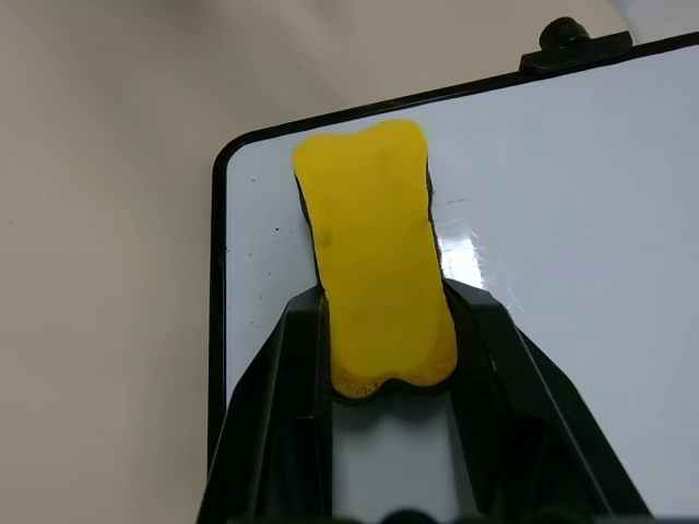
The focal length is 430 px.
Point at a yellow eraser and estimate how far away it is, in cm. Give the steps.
Position in the image: (363, 180)
Edges: (318, 269), (436, 248)
Apparent size = sqrt((436 - 318)^2 + (269 - 248)^2) = 120 px
Real size ≈ 2.6 cm
Distance = focal length * real size / apparent size = 430 * 2.6 / 120 = 9.3 cm
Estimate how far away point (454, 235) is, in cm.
11.3
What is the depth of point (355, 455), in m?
0.094
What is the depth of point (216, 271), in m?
0.112
